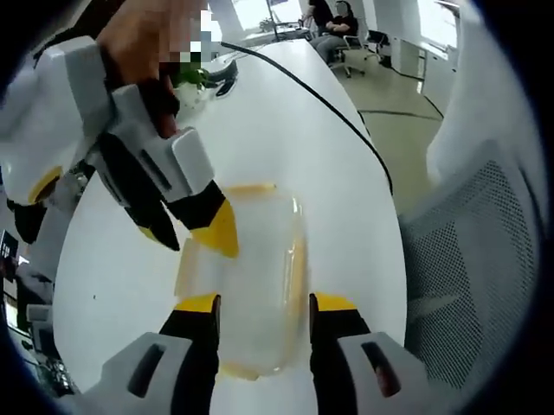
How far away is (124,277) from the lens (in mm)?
259

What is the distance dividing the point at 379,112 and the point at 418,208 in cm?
191.6

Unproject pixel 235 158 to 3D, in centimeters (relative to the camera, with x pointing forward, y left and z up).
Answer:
(32.8, 7.0, 9.4)

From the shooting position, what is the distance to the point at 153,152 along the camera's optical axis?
6.6 cm

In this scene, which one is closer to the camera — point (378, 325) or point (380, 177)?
point (378, 325)

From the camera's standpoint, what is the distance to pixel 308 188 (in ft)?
0.846

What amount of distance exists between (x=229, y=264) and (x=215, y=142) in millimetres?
275

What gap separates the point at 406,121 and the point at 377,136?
0.525 metres

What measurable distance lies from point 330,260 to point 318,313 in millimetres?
129

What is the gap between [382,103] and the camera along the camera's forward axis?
1.575 m

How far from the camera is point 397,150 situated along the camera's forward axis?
1.237m

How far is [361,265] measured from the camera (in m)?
0.189

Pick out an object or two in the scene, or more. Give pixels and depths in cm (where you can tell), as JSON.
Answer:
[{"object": "mesh-backed chair", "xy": [476, 259]}, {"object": "white table", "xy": [286, 121], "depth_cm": 35.3}, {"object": "black cable", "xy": [330, 106]}, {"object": "yellow latch", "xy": [192, 268], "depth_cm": 23.8}]

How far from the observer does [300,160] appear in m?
0.288

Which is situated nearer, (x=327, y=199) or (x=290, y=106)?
(x=327, y=199)

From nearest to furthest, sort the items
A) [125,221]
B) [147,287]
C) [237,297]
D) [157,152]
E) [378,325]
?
[157,152]
[378,325]
[237,297]
[147,287]
[125,221]

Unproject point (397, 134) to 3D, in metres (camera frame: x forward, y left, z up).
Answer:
(1.313, -1.153, 0.697)

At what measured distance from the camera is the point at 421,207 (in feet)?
0.563
